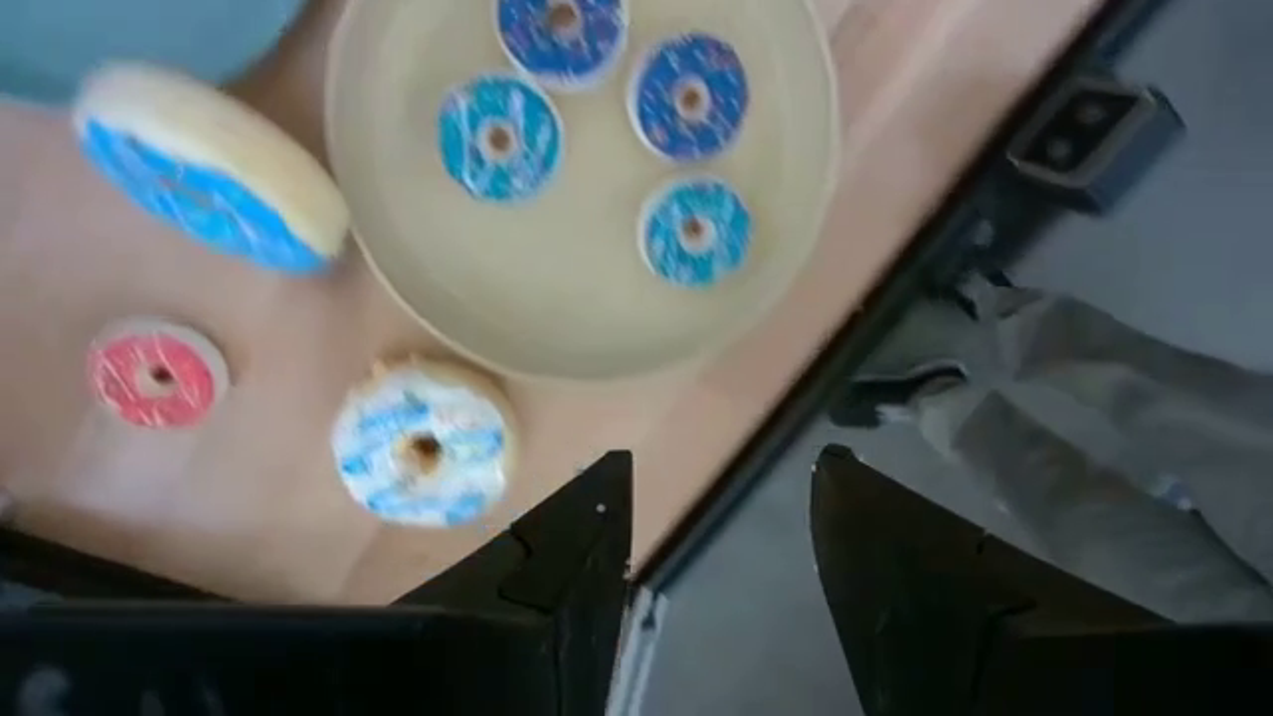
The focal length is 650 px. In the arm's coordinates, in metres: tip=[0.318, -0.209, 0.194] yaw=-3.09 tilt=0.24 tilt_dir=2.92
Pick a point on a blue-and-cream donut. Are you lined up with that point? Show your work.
Blue-and-cream donut: pixel (502, 130)
Where the gripper would land: (567, 237)
Gap right in the picture ≈ -0.025 m
Gap up in the picture ≈ 0.045 m
Picture right, in the arm's axes = (cos(yaw), sin(yaw)) = (cos(-3.09), sin(-3.09)) = (-0.999, -0.052)
Picture up, in the arm's axes = (-sin(yaw), cos(yaw)) = (0.052, -0.999)
Move = gap right × picture right + gap up × picture up = -0.025 × (-0.999, -0.052) + 0.045 × (0.052, -0.999) = (0.027, -0.044) m
Goal = tip + move = (0.318, -0.209) + (0.027, -0.044) = (0.345, -0.253) m
Distance to move = √(0.027² + (-0.044)²) = 0.052 m
Lined up (within 0.02 m)? 0.052 ≥ 0.02, so no
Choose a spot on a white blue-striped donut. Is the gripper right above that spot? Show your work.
White blue-striped donut: pixel (422, 434)
Where the gripper would land: (567, 237)
Gap right in the picture ≈ -0.071 m
Gap up in the picture ≈ -0.084 m
Picture right, in the arm's axes = (cos(yaw), sin(yaw)) = (cos(-3.09), sin(-3.09)) = (-0.999, -0.052)
Picture up, in the arm's axes = (-sin(yaw), cos(yaw)) = (0.052, -0.999)
Move = gap right × picture right + gap up × picture up = -0.071 × (-0.999, -0.052) + (-0.084) × (0.052, -0.999) = (0.067, 0.088) m
Goal = tip + move = (0.318, -0.209) + (0.067, 0.088) = (0.385, -0.121) m
Distance to move = √(0.067² + 0.088²) = 0.111 m
Lined up (within 0.02 m)? 0.111 ≥ 0.02, so no
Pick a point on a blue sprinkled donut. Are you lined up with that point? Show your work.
Blue sprinkled donut: pixel (687, 90)
Where the gripper would land: (567, 237)
Gap right in the picture ≈ 0.047 m
Gap up in the picture ≈ 0.059 m
Picture right, in the arm's axes = (cos(yaw), sin(yaw)) = (cos(-3.09), sin(-3.09)) = (-0.999, -0.052)
Picture up, in the arm's axes = (-sin(yaw), cos(yaw)) = (0.052, -0.999)
Move = gap right × picture right + gap up × picture up = 0.047 × (-0.999, -0.052) + 0.059 × (0.052, -0.999) = (-0.044, -0.061) m
Goal = tip + move = (0.318, -0.209) + (-0.044, -0.061) = (0.274, -0.270) m
Distance to move = √((-0.044)² + (-0.061)²) = 0.075 m
Lined up (within 0.02 m)? 0.075 ≥ 0.02, so no
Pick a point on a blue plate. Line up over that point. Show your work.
Blue plate: pixel (205, 38)
Where the gripper would land: (567, 237)
Gap right in the picture ≈ -0.126 m
Gap up in the picture ≈ 0.078 m
Picture right, in the arm's axes = (cos(yaw), sin(yaw)) = (cos(-3.09), sin(-3.09)) = (-0.999, -0.052)
Picture up, in the arm's axes = (-sin(yaw), cos(yaw)) = (0.052, -0.999)
Move = gap right × picture right + gap up × picture up = -0.126 × (-0.999, -0.052) + 0.078 × (0.052, -0.999) = (0.130, -0.071) m
Goal = tip + move = (0.318, -0.209) + (0.130, -0.071) = (0.448, -0.280) m
Distance to move = √(0.130² + (-0.071)²) = 0.148 m
Already lined up (within 0.02 m)? 0.148 ≥ 0.02, so no
